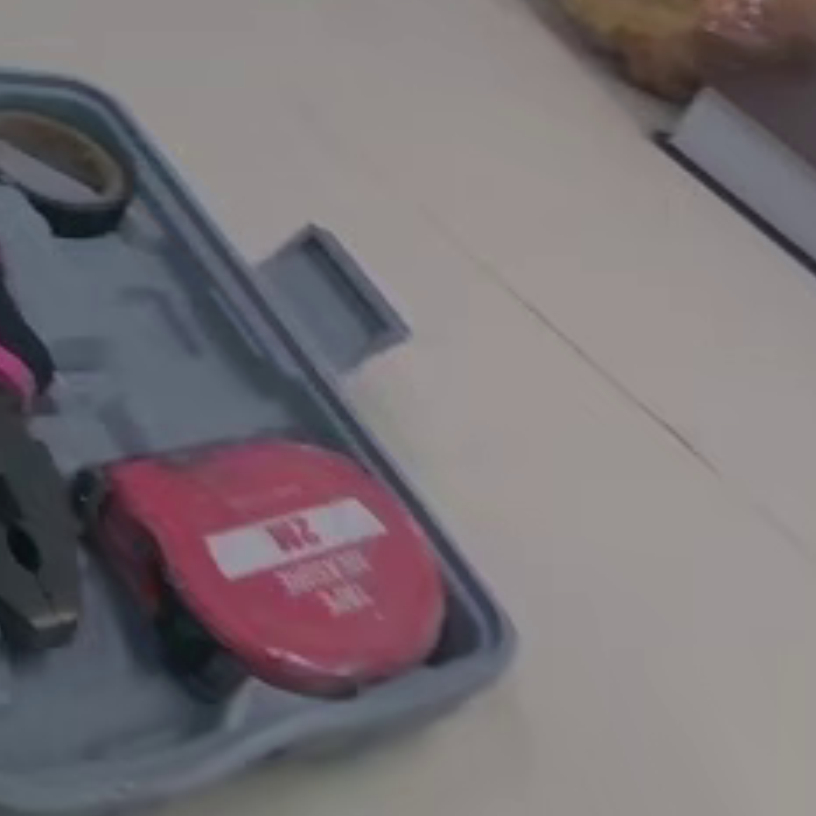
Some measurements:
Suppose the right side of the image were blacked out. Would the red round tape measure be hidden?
no
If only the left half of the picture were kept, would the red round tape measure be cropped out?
no
